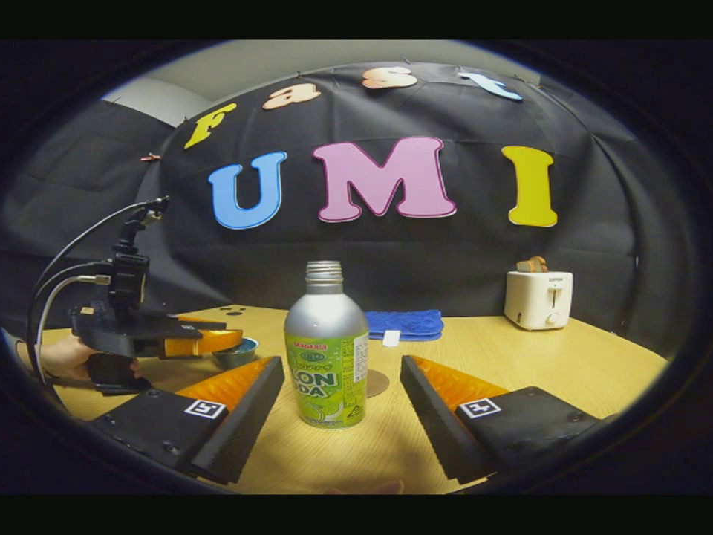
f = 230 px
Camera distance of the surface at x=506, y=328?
46 cm.

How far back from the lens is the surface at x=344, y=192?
58 cm.

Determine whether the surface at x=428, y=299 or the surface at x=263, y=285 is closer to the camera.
The surface at x=428, y=299.

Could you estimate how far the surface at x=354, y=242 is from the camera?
61 cm.

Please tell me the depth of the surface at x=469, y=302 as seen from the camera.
58 cm.

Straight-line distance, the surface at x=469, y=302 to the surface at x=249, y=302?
73 cm.

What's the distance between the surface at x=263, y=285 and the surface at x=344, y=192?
43 cm.

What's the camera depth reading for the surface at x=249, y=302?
73 cm.

